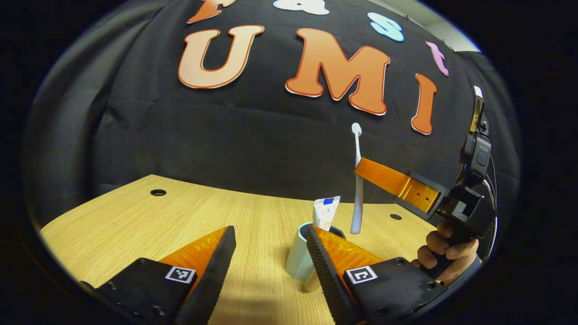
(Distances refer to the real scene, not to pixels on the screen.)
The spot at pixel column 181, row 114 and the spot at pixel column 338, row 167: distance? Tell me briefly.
59.3cm or so.
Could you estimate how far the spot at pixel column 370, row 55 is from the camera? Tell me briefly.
47.9cm.
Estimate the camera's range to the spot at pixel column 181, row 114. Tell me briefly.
Roughly 46.7cm.
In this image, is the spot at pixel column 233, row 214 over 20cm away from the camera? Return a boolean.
true
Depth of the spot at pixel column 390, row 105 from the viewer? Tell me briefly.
Depth: 53.4cm.
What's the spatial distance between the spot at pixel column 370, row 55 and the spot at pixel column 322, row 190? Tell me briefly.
Looks like 64.9cm.
